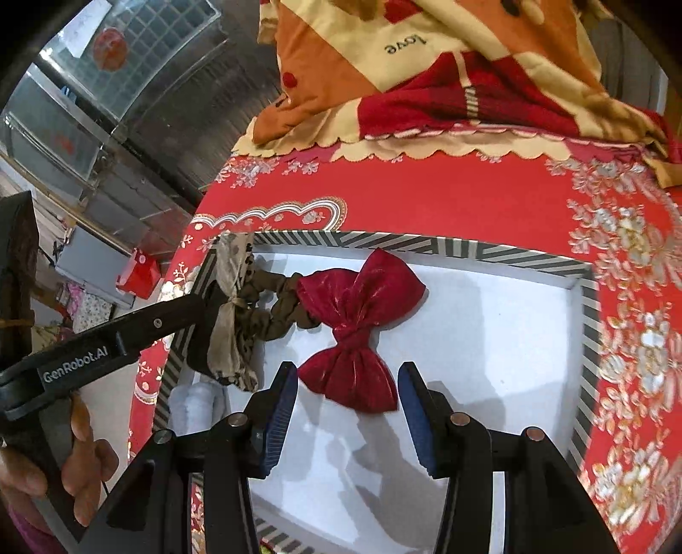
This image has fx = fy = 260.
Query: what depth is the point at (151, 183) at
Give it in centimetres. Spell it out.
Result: eighty centimetres
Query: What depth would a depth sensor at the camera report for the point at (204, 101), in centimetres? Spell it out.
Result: fifty centimetres
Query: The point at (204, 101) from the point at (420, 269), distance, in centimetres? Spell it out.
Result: seventy-eight centimetres
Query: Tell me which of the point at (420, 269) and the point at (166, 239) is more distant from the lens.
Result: the point at (166, 239)
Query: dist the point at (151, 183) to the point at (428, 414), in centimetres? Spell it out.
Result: one hundred twenty-three centimetres
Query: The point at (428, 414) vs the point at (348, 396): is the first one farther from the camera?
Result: no
